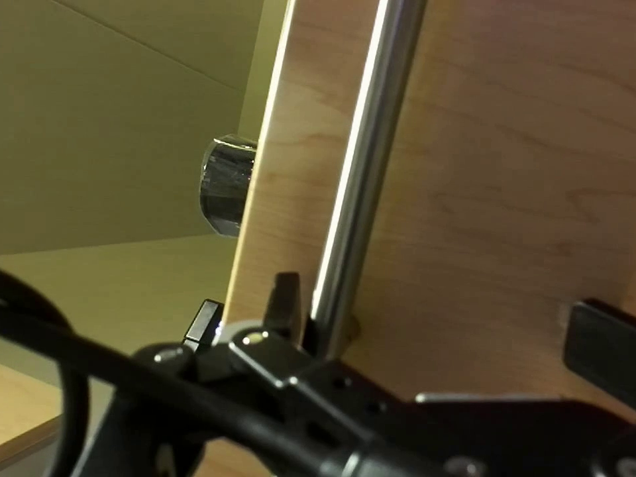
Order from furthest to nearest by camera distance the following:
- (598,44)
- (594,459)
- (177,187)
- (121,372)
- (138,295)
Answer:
1. (177,187)
2. (138,295)
3. (598,44)
4. (121,372)
5. (594,459)

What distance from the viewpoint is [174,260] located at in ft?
12.085

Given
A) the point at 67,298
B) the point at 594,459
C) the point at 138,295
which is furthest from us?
the point at 138,295

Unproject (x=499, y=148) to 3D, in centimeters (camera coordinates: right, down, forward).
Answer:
(5.6, -2.8, 14.8)

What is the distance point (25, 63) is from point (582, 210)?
3.007 m

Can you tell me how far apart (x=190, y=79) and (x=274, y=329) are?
381.7 cm

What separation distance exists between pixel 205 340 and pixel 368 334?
27.78 inches

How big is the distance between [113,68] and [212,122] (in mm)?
1070

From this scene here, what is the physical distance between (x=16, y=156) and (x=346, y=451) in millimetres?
3079

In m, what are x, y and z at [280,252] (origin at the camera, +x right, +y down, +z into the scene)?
(-0.012, 0.005, 0.161)

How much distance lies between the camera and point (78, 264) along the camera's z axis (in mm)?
3096

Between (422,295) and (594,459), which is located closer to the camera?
(594,459)

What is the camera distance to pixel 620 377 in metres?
0.126

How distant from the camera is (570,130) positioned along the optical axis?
145mm

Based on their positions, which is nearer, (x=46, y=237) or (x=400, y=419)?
(x=400, y=419)

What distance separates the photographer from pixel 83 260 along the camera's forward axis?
10.380ft

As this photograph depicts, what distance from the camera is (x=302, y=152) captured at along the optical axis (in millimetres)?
158

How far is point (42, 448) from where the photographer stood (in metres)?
1.040

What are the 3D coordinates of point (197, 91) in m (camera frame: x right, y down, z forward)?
(-0.906, -1.113, 3.745)

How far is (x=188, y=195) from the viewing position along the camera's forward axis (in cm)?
407.1

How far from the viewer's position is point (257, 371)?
4.12 inches

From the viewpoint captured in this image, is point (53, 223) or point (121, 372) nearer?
point (121, 372)

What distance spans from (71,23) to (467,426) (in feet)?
10.455
